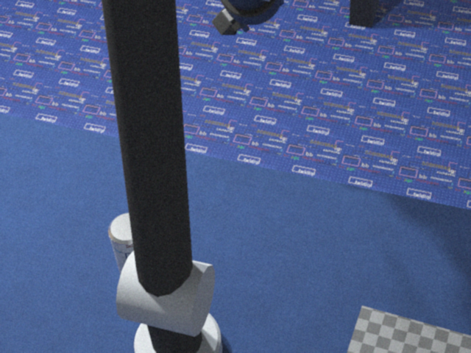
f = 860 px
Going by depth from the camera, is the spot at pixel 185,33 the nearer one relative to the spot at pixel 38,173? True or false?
false
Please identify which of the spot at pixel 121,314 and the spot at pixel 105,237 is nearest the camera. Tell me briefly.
The spot at pixel 121,314 is closest.
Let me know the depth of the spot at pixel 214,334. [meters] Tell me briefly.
About 1.14 m from the camera.
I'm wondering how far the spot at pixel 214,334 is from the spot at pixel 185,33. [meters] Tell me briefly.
1.70 m
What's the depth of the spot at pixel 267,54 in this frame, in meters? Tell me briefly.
It's 2.61 m away.
